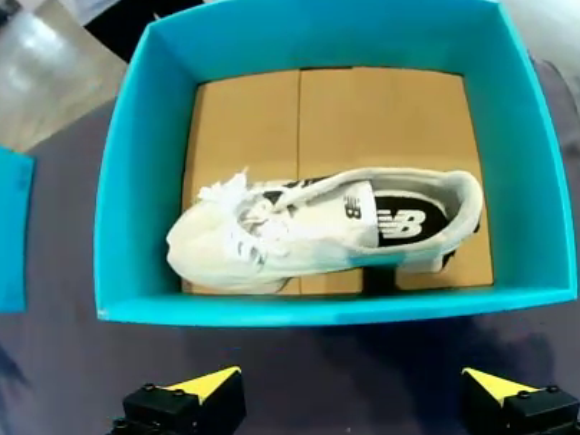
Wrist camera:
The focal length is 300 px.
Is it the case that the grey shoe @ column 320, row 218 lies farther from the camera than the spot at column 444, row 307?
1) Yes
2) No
1) Yes
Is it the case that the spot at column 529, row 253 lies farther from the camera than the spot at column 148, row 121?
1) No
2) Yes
1) No
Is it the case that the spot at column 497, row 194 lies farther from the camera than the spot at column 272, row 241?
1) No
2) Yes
2) Yes
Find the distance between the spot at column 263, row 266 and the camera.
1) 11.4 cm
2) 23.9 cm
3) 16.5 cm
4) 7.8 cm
2) 23.9 cm
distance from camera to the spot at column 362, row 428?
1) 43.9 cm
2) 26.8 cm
2) 26.8 cm
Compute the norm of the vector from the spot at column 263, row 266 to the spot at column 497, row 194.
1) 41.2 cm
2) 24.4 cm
2) 24.4 cm
